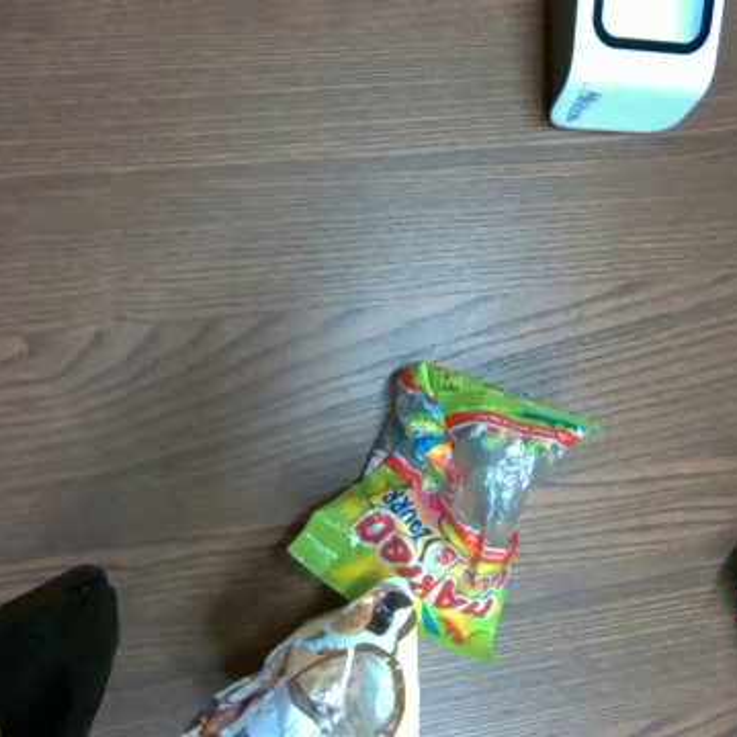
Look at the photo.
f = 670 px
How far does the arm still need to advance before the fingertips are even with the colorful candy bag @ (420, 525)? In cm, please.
About 22.2 cm, forward only.
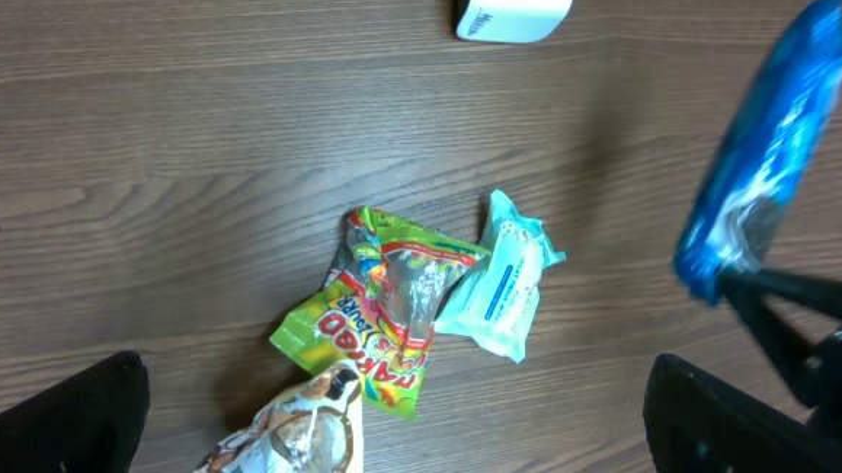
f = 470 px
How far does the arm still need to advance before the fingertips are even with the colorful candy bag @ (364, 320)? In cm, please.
About 22.2 cm, forward only.
